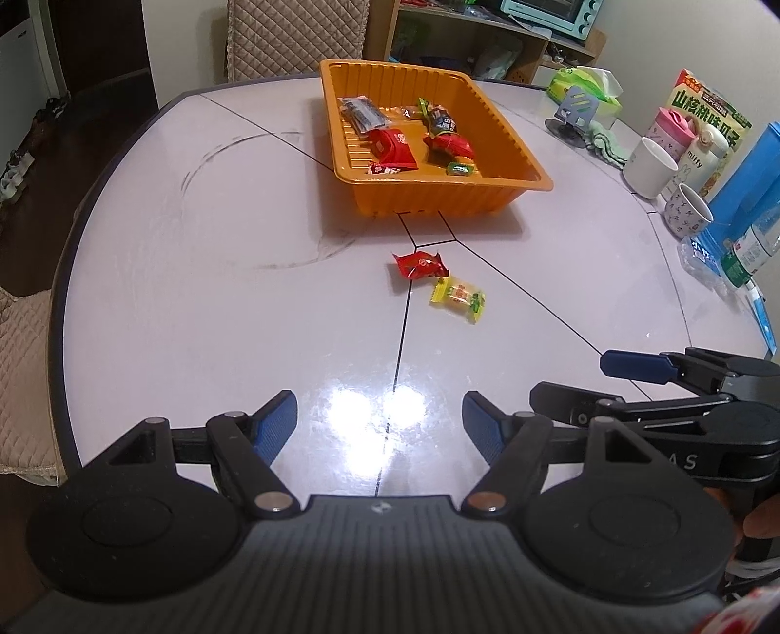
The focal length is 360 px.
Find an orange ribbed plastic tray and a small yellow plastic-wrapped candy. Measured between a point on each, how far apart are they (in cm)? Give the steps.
Orange ribbed plastic tray: at (510, 170), depth ≈ 36.8 cm
Small yellow plastic-wrapped candy: at (451, 289), depth ≈ 30.3 cm
Gap across the image ≈ 16.2 cm
Depth gap = 36.8 − 30.3 = 6.5 cm
Total distance = √(gap across the image² + depth gap²) = √(16.2² + 6.5²) = 17.5 cm
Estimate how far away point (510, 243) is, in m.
0.36
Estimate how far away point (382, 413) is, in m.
0.25
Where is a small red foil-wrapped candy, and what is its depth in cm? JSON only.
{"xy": [418, 265], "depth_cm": 29.6}
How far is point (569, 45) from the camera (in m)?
0.95
